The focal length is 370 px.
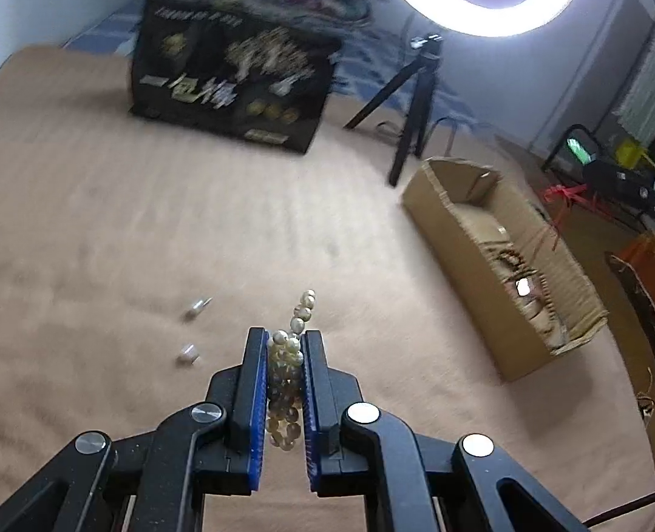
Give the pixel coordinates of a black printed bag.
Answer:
[232,88]

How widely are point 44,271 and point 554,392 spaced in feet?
1.635

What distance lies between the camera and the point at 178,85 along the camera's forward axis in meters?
0.368

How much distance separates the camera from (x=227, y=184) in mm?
364

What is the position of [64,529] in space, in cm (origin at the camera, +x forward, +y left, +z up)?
(3.8, 4.0, -4.4)

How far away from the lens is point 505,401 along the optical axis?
0.310 m

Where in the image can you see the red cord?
(561, 191)

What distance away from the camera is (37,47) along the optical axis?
0.392 m

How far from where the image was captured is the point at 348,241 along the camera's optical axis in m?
0.371

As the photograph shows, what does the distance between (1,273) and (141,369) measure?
0.141 m

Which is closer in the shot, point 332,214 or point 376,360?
point 376,360

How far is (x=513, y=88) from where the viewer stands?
1744 mm

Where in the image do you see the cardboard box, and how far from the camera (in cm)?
[445, 203], 36.8 cm

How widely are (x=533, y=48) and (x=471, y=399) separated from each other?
203.9cm

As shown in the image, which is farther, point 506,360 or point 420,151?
point 420,151

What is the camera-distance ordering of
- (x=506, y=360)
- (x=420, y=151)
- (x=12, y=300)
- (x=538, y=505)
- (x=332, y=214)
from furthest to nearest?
1. (x=420, y=151)
2. (x=332, y=214)
3. (x=506, y=360)
4. (x=12, y=300)
5. (x=538, y=505)

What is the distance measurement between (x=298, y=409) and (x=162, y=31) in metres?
0.412

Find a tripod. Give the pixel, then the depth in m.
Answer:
(419, 104), 0.442 m

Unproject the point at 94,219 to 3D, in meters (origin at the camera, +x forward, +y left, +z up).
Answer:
(0.275, 0.199, 0.039)

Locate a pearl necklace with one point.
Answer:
(288, 349)

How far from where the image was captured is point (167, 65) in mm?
352

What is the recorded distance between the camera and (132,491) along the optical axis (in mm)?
59
